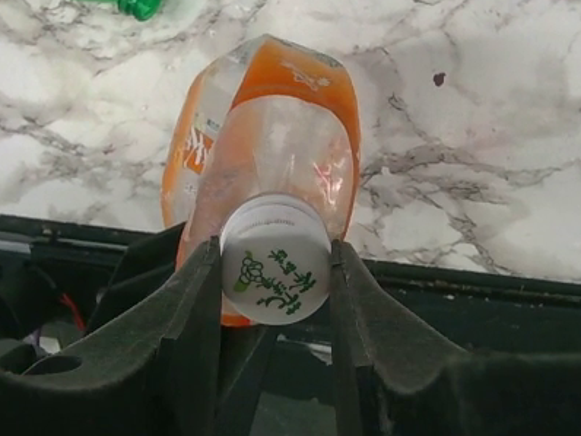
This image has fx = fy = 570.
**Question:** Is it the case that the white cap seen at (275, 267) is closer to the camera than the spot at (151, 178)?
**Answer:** yep

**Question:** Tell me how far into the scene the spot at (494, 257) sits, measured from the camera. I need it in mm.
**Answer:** about 407 millimeters

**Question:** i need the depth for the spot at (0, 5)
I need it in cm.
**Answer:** about 49.1 centimeters

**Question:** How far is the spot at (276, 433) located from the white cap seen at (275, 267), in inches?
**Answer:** about 17.9 inches

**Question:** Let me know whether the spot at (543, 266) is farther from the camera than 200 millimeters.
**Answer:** yep

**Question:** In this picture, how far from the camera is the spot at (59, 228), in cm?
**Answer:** about 57.1 centimeters

